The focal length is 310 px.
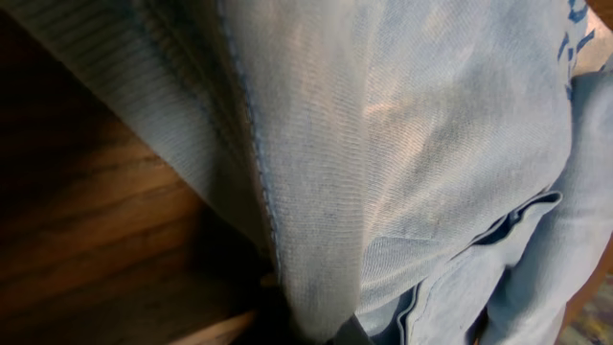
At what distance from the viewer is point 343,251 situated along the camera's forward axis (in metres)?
0.081

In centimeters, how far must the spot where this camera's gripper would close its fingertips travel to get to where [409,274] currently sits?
4.0

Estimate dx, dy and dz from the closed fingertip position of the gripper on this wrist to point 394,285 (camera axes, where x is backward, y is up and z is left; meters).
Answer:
(-0.012, -0.005, -0.031)

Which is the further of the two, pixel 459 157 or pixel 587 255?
pixel 587 255

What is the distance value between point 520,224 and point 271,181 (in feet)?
0.403

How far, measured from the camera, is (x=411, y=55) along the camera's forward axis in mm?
83

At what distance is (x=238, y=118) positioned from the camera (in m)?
0.060

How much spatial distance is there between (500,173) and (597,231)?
10.6cm

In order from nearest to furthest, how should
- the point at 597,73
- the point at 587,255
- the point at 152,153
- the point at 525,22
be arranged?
the point at 152,153 < the point at 525,22 < the point at 597,73 < the point at 587,255

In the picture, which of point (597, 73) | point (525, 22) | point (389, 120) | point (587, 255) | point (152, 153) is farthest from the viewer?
point (587, 255)

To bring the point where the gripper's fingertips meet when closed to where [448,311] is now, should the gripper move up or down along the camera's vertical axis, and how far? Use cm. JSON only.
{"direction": "down", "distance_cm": 3.1}

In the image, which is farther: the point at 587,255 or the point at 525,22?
the point at 587,255

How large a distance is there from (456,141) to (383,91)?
0.033 metres

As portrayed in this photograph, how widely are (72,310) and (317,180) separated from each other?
57 millimetres

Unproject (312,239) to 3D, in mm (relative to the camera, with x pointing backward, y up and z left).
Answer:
(-74, -16, -1)

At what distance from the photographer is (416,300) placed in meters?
0.125

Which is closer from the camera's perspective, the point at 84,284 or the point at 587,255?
the point at 84,284

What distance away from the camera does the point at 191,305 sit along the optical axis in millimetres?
71

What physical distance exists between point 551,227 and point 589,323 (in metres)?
0.919

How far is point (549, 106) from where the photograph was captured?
118 millimetres

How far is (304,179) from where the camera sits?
6.8cm

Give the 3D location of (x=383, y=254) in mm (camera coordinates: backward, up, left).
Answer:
(-96, -25, -23)

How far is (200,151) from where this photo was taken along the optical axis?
6.4 cm

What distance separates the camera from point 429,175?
0.094m

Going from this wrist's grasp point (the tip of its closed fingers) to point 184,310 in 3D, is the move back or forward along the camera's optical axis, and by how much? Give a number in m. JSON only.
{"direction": "back", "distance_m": 0.025}

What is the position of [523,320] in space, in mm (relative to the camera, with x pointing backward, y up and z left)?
(-176, -84, -124)
